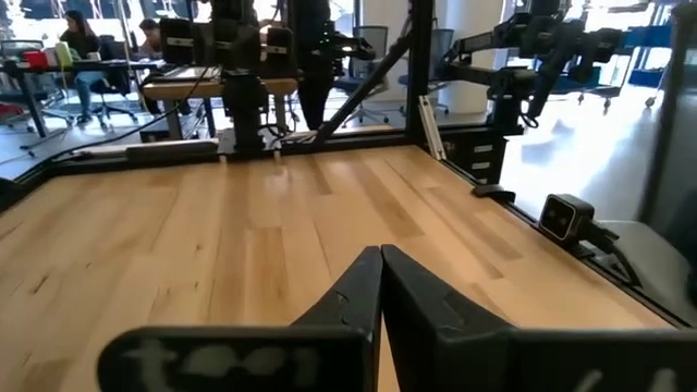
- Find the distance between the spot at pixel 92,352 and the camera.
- 30.1 centimetres
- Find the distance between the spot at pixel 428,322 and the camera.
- 6.2 centimetres
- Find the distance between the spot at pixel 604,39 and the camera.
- 66.6 centimetres
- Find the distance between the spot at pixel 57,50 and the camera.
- 340.6 centimetres
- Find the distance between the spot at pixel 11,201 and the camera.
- 56.1 centimetres
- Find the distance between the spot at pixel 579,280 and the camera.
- 38.3 centimetres
